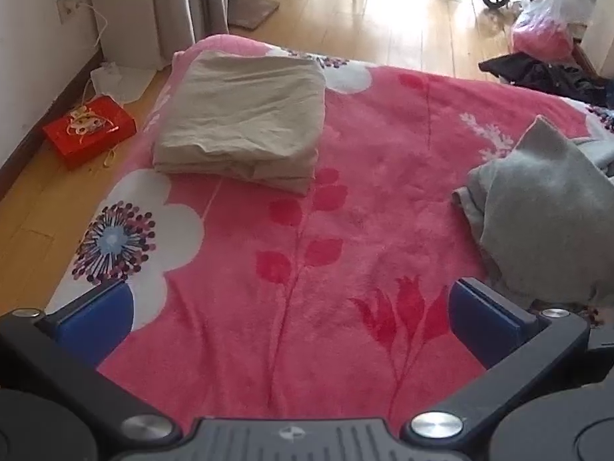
The estimated width of the beige garment at (x=246, y=118) is 0.233 m.
Relative to the camera, the grey garment at (x=564, y=226) sits at a depth of 0.530 m.
The beige garment at (x=246, y=118) has a depth from the camera of 0.709 m.
